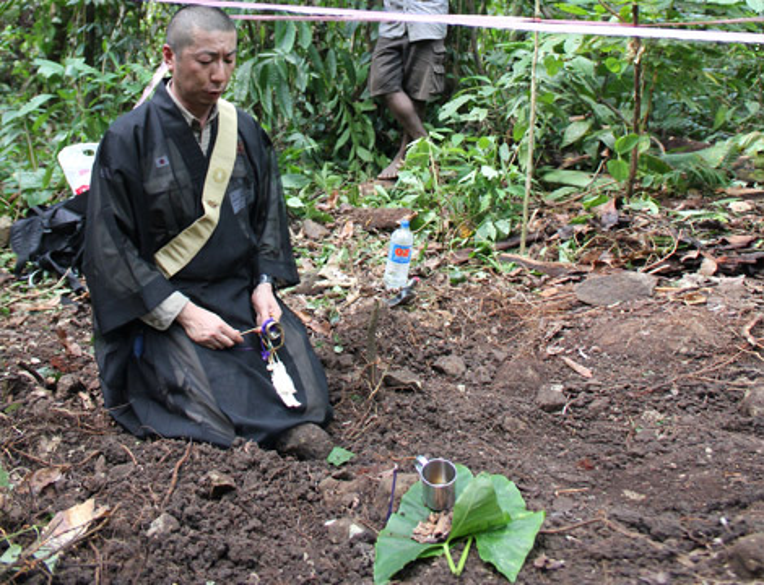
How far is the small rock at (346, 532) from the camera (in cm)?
229.3
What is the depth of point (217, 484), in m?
2.445
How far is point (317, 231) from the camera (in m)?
4.930
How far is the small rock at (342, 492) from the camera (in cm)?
249.2
